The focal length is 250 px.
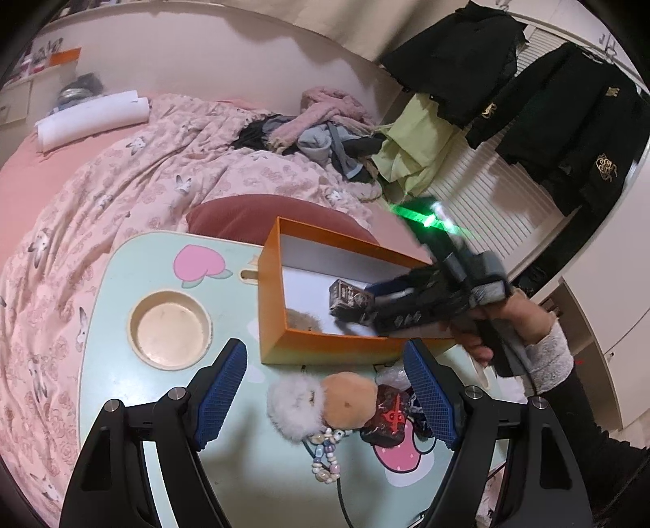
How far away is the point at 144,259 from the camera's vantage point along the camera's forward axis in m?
0.195

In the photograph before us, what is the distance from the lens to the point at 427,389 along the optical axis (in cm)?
8.2

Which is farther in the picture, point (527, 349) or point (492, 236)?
point (492, 236)

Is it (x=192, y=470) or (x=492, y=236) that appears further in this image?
(x=492, y=236)

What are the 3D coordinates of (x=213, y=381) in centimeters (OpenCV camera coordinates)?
(-4.0, 3.8, 7.7)

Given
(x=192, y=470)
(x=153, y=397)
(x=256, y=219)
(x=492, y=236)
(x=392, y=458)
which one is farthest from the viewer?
(x=492, y=236)

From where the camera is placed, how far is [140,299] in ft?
0.550

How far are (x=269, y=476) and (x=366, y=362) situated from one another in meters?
0.149

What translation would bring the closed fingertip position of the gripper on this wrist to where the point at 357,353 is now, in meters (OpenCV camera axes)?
(0.030, 0.038, 0.089)

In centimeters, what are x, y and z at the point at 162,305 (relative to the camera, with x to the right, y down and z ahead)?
(-14.1, 2.8, 18.3)

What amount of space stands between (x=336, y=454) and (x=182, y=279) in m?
0.210

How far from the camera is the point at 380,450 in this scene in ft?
0.607

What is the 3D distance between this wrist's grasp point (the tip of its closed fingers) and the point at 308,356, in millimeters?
88

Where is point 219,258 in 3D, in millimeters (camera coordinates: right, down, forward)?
(-114, -16, 253)

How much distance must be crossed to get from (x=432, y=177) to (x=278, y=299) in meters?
0.974

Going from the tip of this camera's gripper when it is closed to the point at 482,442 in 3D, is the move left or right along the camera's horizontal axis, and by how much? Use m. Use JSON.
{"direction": "right", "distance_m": 0.043}

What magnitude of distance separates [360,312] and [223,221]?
196 millimetres

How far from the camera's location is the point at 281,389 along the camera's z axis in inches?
7.13

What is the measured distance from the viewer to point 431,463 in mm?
191

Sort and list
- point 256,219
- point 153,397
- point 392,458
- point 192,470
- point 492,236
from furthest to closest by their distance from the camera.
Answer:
point 492,236, point 256,219, point 392,458, point 153,397, point 192,470

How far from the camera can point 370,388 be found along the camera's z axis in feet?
0.631

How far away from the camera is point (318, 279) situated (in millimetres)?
302

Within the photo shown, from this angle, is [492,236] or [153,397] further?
[492,236]

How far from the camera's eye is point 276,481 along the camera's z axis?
0.451 feet

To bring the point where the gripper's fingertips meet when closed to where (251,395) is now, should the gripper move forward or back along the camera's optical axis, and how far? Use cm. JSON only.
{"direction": "forward", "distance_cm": 4.9}

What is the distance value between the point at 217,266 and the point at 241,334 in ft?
0.262

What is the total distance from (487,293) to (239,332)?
21.0 cm
